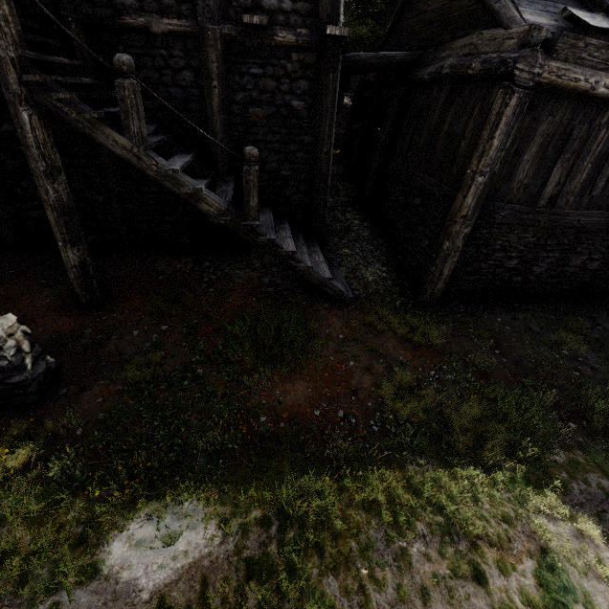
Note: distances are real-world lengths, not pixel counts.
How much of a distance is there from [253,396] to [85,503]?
8.07 feet

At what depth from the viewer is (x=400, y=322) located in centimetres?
700

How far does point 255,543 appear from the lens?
11.3 ft

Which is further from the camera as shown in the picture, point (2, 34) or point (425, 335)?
point (425, 335)

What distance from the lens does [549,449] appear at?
15.9 feet

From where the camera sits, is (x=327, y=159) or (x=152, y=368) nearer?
(x=152, y=368)

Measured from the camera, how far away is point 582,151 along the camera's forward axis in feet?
20.9

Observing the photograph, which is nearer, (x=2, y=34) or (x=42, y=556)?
(x=42, y=556)

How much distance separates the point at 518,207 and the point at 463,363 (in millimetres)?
3753

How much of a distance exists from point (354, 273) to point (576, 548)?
639 centimetres

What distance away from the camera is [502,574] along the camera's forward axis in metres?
3.44

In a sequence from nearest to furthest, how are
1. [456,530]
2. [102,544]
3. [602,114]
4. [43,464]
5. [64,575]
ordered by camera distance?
[64,575]
[102,544]
[456,530]
[43,464]
[602,114]

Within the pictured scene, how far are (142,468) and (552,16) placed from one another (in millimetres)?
10287

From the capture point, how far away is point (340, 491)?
13.2 feet

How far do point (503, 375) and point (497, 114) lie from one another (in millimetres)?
5024

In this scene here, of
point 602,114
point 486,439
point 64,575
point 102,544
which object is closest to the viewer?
point 64,575

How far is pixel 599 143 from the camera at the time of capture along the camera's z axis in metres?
6.38

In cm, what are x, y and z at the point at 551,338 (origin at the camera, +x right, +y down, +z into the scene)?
(572, 79, 711)

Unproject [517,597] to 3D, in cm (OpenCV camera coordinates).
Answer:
(228, 314, 329)

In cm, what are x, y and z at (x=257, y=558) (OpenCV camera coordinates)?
(-51, 276, 333)

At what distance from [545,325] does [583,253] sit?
214cm

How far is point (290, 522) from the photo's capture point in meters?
3.67

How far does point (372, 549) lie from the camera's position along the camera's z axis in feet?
11.5
